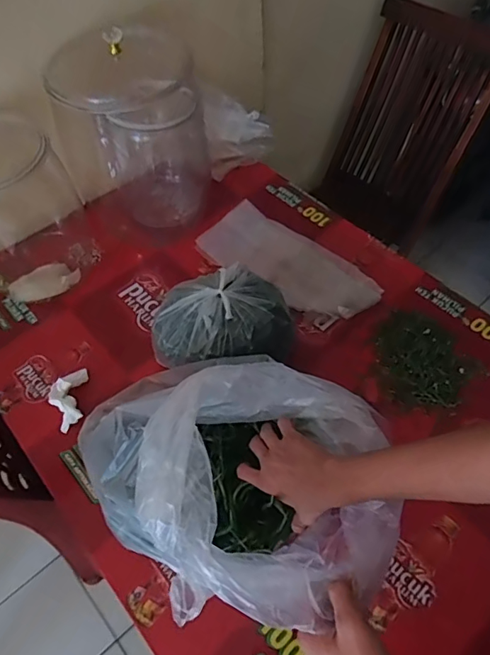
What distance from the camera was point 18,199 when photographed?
2.933ft

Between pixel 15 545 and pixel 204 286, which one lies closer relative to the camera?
pixel 204 286

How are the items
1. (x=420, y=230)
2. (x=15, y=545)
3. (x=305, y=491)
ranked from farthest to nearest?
(x=420, y=230), (x=15, y=545), (x=305, y=491)

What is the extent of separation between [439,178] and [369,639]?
1700 mm

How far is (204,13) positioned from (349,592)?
4.078 ft

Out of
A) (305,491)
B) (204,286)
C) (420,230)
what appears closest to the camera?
(305,491)

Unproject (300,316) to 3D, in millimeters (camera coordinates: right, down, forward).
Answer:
(108, -20, 933)

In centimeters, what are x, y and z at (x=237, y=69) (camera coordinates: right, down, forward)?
(-2.0, -67.4, 129.2)

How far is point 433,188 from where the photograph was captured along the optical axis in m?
1.81

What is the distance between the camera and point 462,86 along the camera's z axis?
4.866 ft

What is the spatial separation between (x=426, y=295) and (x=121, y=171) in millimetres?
674

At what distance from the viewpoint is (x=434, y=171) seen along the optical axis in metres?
1.76

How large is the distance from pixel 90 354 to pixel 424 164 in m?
1.42

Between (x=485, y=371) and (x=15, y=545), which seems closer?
(x=485, y=371)

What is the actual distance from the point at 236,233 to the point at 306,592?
0.80 metres

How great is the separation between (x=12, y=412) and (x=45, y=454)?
11.0 centimetres

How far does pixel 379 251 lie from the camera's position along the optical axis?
1018 mm

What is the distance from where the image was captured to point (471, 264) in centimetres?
189.4

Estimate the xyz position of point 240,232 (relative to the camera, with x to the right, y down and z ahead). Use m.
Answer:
(-0.011, -0.213, 1.098)

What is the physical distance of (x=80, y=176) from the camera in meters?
0.97

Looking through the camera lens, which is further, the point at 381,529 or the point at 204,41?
the point at 204,41

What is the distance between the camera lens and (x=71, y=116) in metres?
0.87

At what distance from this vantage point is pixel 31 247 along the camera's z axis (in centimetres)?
99.8
